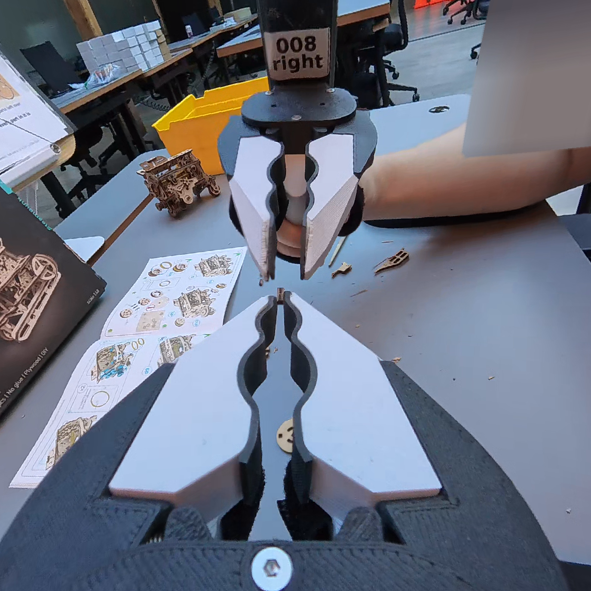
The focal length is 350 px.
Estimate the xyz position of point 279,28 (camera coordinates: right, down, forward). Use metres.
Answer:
(-0.010, -0.153, 0.218)

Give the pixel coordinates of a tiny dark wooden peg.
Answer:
(280, 296)

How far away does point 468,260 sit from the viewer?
354mm

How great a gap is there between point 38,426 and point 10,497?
0.062 metres

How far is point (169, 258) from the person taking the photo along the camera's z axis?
471mm

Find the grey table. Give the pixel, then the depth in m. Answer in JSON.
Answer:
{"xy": [495, 385], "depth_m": 0.244}

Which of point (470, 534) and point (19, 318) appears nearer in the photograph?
point (470, 534)

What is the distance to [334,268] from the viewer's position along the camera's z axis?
15.17 inches

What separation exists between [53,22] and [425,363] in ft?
21.959

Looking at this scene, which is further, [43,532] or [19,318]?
[19,318]

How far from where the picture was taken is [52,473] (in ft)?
0.205

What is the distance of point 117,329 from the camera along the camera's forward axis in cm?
36.6

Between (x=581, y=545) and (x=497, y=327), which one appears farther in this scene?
(x=497, y=327)

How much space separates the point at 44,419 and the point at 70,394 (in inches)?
1.11

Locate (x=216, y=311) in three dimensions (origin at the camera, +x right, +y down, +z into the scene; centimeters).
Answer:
(-8.2, 1.9, 35.7)

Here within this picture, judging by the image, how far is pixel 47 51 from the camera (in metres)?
3.271

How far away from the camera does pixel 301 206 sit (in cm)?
25.1

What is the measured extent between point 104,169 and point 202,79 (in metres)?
1.897

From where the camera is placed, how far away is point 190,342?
32.7 cm
